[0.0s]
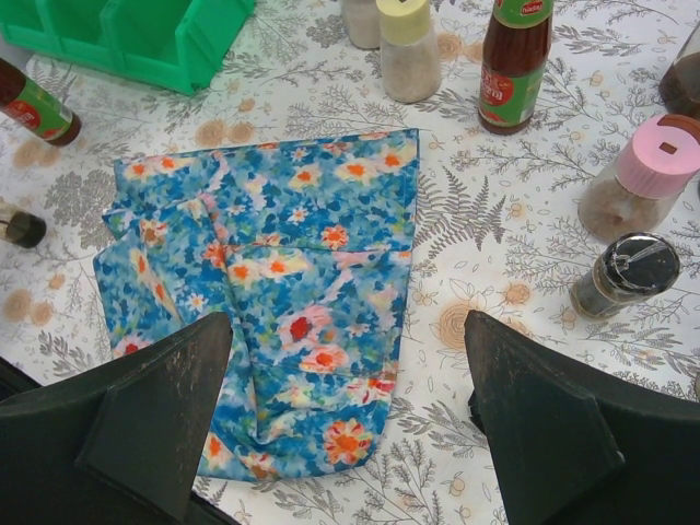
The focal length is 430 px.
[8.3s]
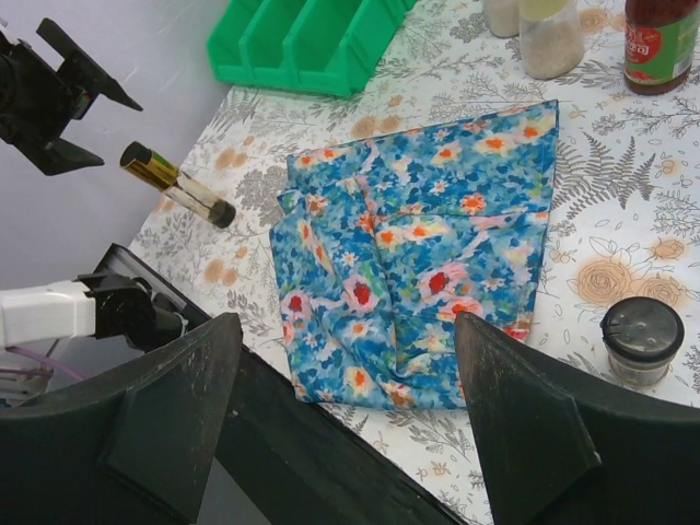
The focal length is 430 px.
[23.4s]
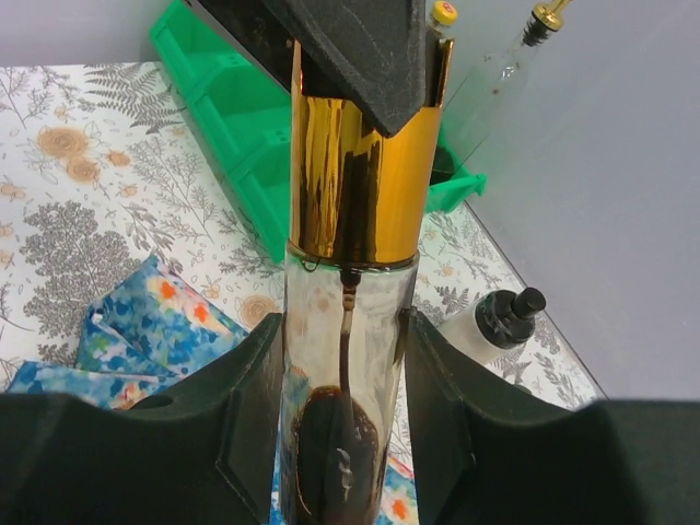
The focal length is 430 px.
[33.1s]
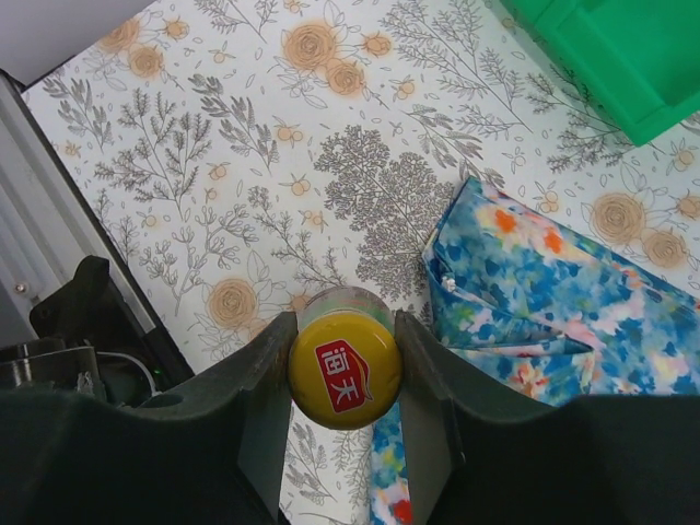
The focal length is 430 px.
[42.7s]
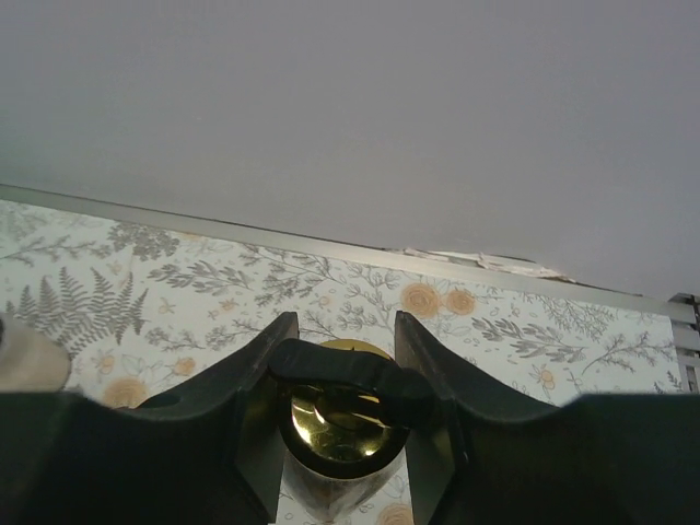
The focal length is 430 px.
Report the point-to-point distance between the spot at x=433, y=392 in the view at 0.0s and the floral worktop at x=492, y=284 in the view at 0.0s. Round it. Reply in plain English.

Straight line: 4 inches.

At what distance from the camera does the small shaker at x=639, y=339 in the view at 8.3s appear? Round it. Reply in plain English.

Close to 10 inches.

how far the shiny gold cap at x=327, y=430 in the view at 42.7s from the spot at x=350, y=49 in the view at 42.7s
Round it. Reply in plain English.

About 10 inches.

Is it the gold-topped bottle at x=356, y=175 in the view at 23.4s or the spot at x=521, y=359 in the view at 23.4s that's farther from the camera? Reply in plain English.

It's the spot at x=521, y=359 in the view at 23.4s.

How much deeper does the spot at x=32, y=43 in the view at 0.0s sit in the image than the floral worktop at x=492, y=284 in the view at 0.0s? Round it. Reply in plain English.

It's 9 inches deeper.

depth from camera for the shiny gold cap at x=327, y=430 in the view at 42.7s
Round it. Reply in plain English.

Somewhere near 4 inches.

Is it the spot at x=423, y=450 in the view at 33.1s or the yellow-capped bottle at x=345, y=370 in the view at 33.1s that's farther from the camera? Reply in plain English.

The more distant is the yellow-capped bottle at x=345, y=370 in the view at 33.1s.

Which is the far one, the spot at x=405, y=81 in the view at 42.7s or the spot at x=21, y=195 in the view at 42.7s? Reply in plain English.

I think the spot at x=21, y=195 in the view at 42.7s.

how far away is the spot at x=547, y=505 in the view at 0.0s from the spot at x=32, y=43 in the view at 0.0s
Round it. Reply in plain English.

approx 31 inches

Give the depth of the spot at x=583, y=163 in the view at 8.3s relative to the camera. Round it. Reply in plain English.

About 17 inches.

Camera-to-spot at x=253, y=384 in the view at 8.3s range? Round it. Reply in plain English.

The depth is 21 inches.

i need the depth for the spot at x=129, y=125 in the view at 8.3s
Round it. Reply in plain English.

About 30 inches from the camera.

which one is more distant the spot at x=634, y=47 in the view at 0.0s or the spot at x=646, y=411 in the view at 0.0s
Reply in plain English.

The more distant is the spot at x=634, y=47 in the view at 0.0s.

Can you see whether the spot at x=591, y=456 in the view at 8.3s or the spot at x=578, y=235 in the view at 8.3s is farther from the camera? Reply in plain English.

It would be the spot at x=578, y=235 in the view at 8.3s.

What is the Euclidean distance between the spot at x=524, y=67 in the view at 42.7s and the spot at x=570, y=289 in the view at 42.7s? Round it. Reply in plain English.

Around 10 inches, point to point.

